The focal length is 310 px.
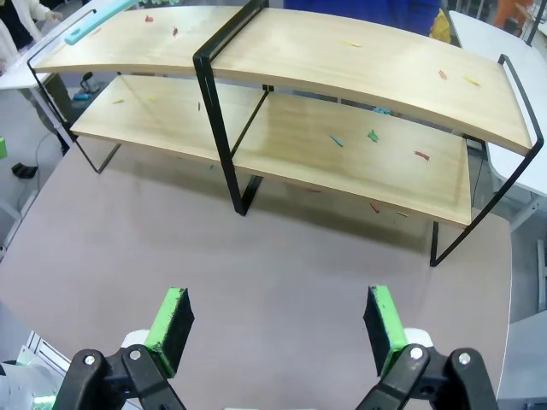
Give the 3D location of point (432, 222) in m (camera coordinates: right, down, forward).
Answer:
(0.334, 0.023, 0.595)

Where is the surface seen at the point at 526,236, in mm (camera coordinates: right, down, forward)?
(1563, 153, 1455)

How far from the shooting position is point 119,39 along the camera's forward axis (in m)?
0.410

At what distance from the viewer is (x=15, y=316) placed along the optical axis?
1.706 feet

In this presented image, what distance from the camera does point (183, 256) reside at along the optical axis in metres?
0.585

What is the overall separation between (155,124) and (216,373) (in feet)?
1.545

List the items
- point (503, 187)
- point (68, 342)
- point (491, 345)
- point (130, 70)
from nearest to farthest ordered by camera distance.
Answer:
point (503, 187) < point (130, 70) < point (491, 345) < point (68, 342)

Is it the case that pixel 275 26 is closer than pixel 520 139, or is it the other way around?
pixel 520 139

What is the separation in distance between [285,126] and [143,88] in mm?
356

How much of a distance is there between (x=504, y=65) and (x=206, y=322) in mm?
665

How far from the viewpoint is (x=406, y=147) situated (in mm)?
491

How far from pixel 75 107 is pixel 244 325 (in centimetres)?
185.0

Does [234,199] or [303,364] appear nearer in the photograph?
[303,364]

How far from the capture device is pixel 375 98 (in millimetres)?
297

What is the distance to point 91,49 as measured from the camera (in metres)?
0.407

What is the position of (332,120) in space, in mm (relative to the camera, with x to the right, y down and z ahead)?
(103, -161, 528)

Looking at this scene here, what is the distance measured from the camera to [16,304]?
0.532 metres

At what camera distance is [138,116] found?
568mm

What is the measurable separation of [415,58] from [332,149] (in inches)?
8.00

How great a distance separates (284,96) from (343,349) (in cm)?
47.8

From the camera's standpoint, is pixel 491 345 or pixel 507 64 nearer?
pixel 507 64

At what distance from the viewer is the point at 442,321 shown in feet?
1.610

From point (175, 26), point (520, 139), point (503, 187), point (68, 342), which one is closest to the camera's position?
point (520, 139)
